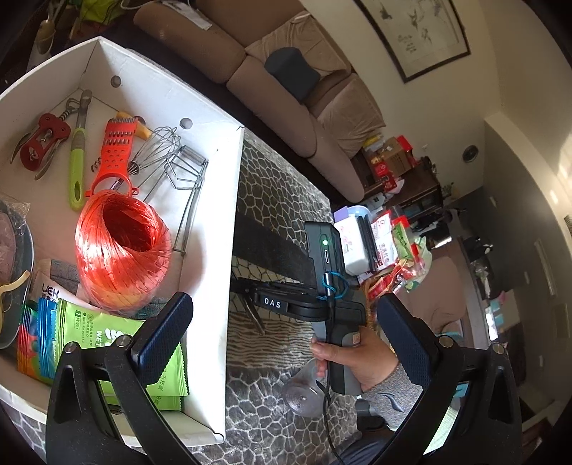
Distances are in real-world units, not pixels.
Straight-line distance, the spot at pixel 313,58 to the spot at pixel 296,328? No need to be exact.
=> Straight line: 1508 millimeters.
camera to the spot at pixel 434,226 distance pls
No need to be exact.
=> 2717 millimeters from the camera.
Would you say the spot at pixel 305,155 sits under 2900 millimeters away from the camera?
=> yes
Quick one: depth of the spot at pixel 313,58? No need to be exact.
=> Somewhere near 1118 millimeters.
